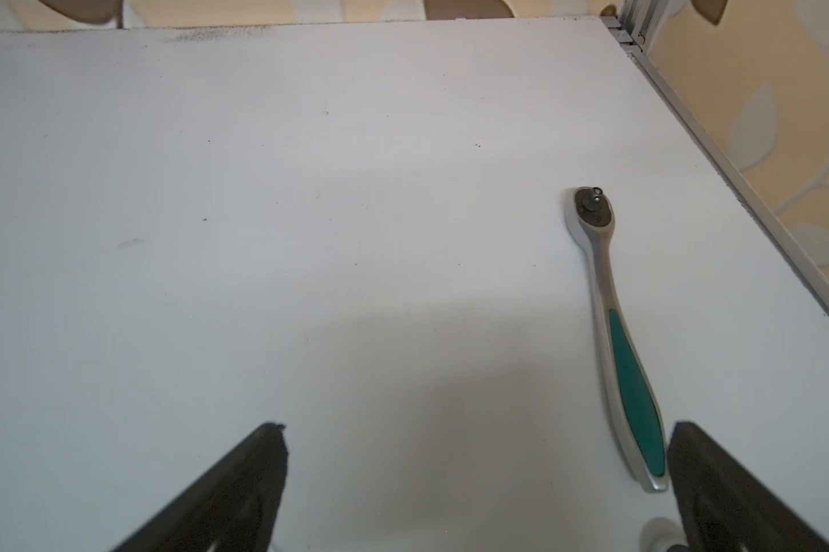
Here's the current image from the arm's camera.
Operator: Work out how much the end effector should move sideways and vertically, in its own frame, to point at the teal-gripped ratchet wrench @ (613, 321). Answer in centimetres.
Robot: It's 8.0 centimetres to the right and 5.5 centimetres down in the gripper's frame.
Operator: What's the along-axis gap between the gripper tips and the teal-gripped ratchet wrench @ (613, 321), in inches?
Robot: The teal-gripped ratchet wrench @ (613, 321): 4.5 inches.
